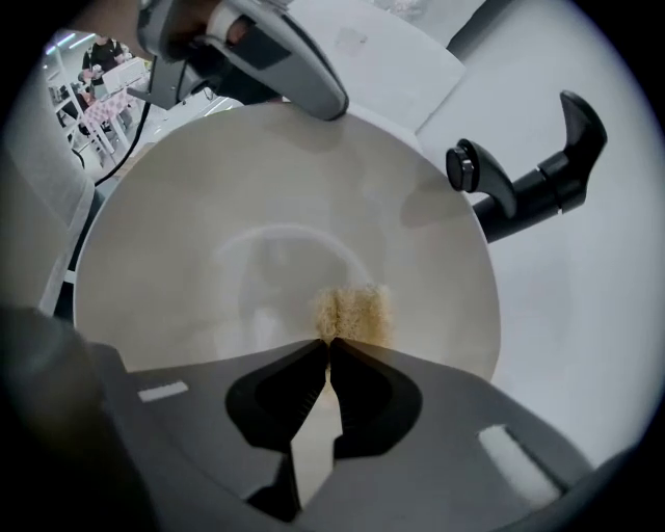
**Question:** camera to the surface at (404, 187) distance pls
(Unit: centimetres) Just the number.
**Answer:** 10.8

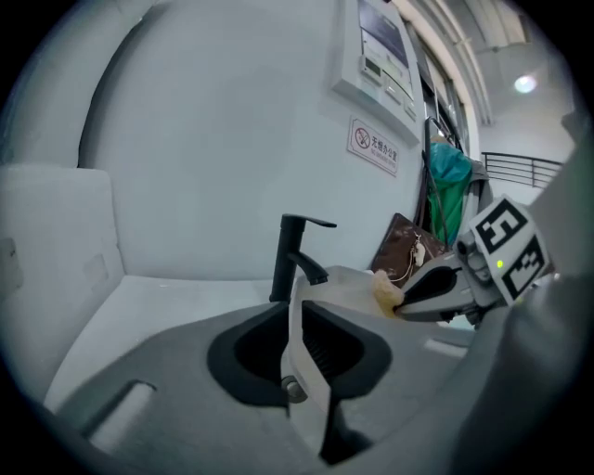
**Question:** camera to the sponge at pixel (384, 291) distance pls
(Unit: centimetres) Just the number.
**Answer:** 16.1

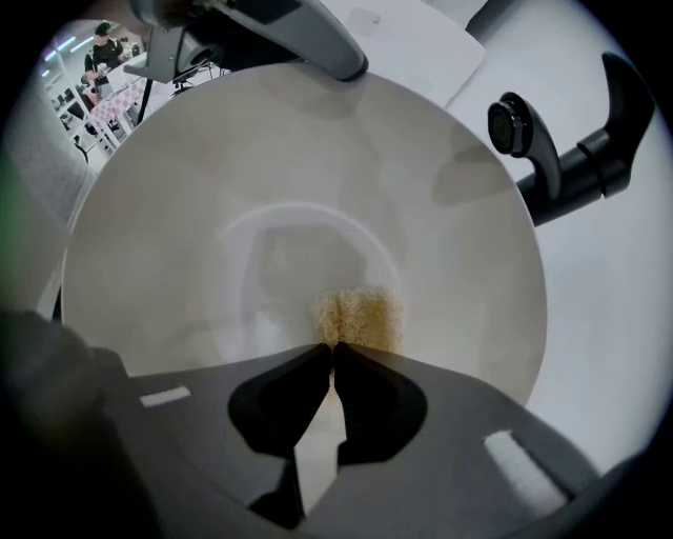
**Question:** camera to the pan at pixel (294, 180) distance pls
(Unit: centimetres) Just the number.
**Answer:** 9.8

